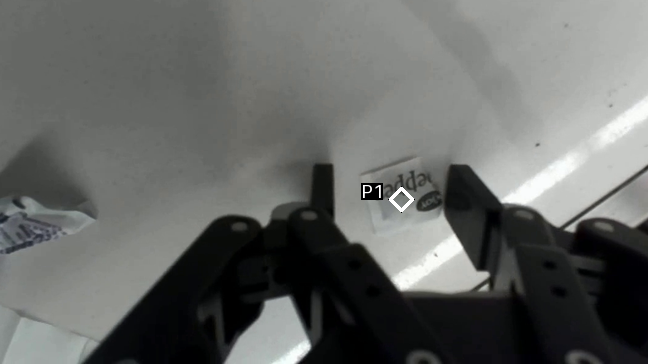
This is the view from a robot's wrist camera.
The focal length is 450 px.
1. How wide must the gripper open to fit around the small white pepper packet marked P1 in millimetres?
The small white pepper packet marked P1: about 30 mm.
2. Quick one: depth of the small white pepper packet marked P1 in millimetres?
The depth is 171 mm.
